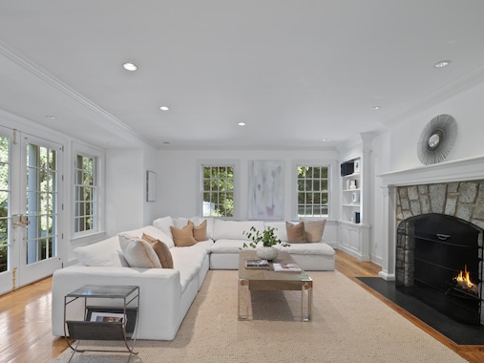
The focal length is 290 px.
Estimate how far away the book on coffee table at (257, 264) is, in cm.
339.4
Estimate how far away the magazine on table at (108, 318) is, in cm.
226.6
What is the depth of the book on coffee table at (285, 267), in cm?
328.3
